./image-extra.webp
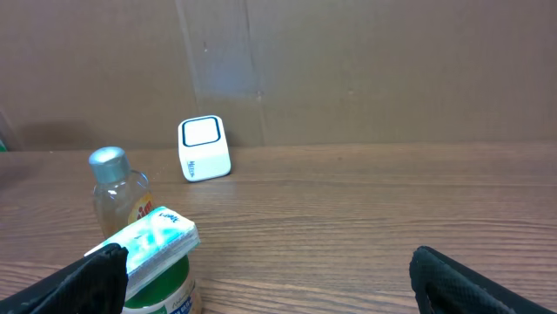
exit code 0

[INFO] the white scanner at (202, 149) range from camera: 521 mm.
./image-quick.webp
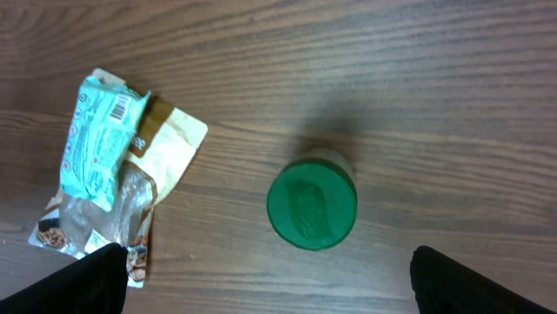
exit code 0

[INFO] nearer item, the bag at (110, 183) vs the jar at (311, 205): The jar.
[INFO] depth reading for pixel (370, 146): 265 mm.
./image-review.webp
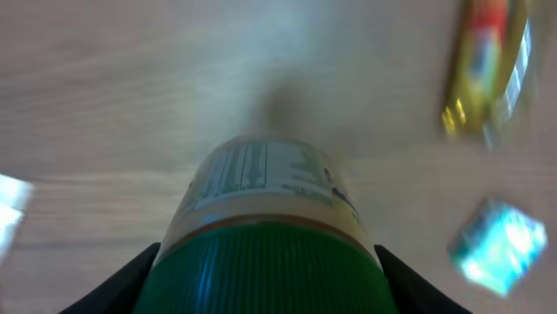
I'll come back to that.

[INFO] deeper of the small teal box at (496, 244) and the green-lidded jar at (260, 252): The small teal box.
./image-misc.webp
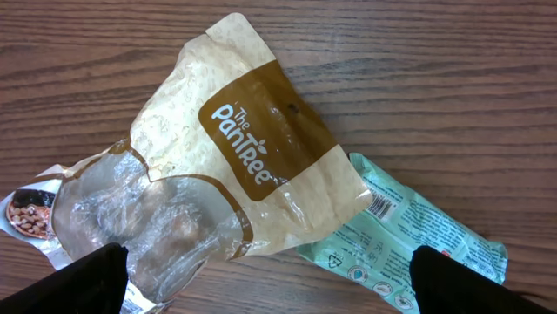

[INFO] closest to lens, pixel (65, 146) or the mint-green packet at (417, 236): The mint-green packet at (417, 236).
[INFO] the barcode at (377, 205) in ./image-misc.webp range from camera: 181 mm.
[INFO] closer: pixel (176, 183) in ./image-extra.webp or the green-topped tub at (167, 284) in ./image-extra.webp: The green-topped tub at (167, 284) in ./image-extra.webp.
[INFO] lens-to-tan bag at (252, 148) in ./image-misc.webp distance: 167 mm.
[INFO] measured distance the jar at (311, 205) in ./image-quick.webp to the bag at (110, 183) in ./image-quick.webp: 209 mm.
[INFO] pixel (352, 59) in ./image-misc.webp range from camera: 188 mm.
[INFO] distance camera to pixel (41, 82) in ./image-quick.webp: 350 mm.
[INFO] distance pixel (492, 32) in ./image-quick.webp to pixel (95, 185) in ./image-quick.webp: 388 mm.
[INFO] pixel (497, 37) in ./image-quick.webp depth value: 228 mm.
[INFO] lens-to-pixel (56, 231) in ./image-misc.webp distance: 191 mm.
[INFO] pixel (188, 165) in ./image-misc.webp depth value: 175 mm.
